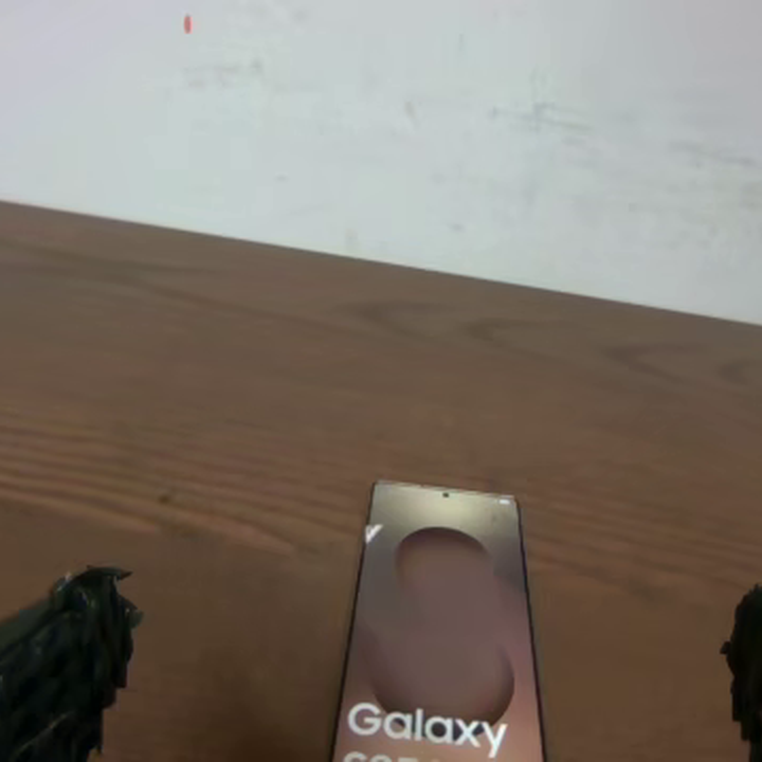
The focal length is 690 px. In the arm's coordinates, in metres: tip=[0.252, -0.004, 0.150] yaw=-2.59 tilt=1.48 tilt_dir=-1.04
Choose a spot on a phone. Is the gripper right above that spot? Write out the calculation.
Phone: pixel (441, 701)
Where the gripper would land: below the image
Error right in the image: about 0.031 m
Error up in the image: about 0.095 m
Image right, in the arm's axes = (cos(yaw), sin(yaw)) = (cos(-2.59), sin(-2.59)) = (-0.852, -0.524)
Image up, in the arm's axes = (-sin(yaw), cos(yaw)) = (0.524, -0.852)
Move = error right * image right + error up * image up = 0.031 * (-0.852, -0.524) + 0.095 * (0.524, -0.852) = (0.023, -0.097) m
New position = tip + move = (0.252, -0.004) + (0.023, -0.097) = (0.275, -0.101) m
Distance to move = sqrt(0.023^2 + (-0.097)^2) = 0.100 m
Lined up (within 0.02 m)? 0.100 >= 0.02, so no
